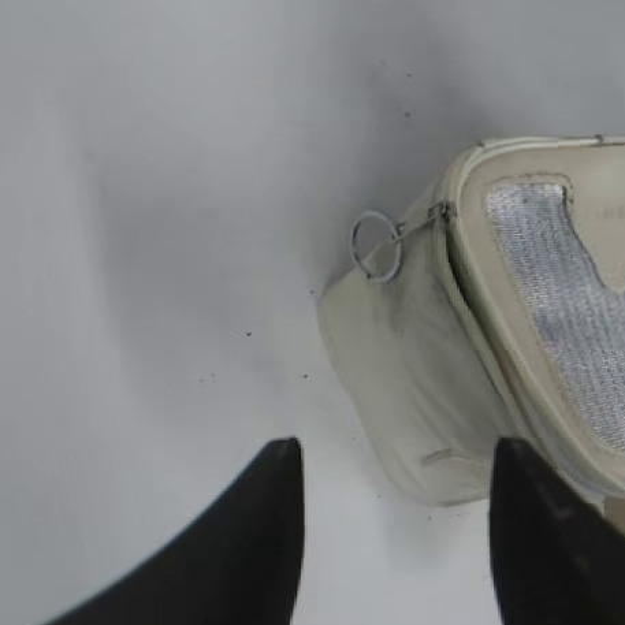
forward gap from the jaw tips along the gripper's pointing direction to the bag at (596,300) (metres)	0.15
the bag left or right of hand	right
